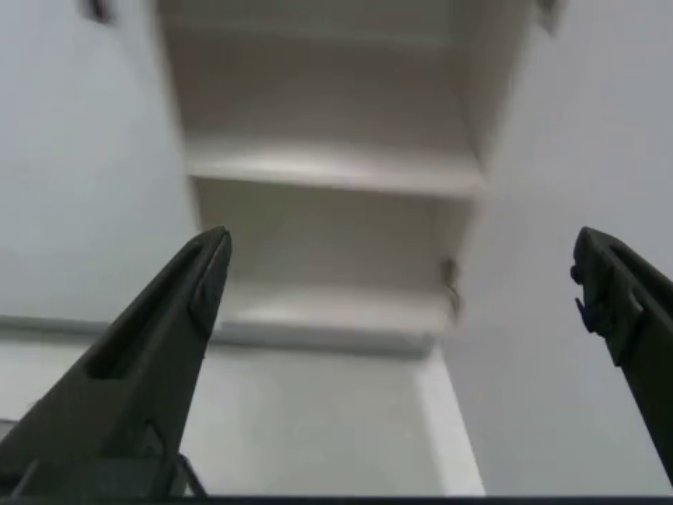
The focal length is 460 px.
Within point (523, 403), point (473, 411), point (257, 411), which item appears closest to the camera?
point (523, 403)

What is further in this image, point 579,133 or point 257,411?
point 257,411

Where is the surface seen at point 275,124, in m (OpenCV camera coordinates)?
(-0.084, -0.177, 0.641)

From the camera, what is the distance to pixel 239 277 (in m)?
0.794

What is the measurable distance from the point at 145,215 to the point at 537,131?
1.558ft

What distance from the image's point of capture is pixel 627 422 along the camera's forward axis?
296mm

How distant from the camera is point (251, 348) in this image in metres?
0.844

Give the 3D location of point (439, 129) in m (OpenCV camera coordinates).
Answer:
(0.147, -0.176, 0.646)

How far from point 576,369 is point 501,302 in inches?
6.03

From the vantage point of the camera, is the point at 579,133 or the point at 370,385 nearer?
the point at 579,133

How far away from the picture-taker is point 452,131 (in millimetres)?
644

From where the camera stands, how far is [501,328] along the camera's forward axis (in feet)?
1.660

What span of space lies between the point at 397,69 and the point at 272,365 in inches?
21.94

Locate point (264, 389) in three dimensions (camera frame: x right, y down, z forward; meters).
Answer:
(-0.122, 0.233, 0.791)

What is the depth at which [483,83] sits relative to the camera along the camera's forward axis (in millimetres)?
573

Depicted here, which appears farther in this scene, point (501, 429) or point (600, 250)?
point (501, 429)

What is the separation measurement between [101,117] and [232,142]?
15.1cm

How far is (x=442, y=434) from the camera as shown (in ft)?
2.377

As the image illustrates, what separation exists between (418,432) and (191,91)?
63.3 cm

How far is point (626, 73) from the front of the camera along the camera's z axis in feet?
0.979

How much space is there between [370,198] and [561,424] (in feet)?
1.980

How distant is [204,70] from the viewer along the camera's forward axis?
73.0 cm

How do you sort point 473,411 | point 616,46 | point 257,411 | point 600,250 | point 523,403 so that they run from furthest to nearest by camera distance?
point 257,411
point 473,411
point 523,403
point 616,46
point 600,250
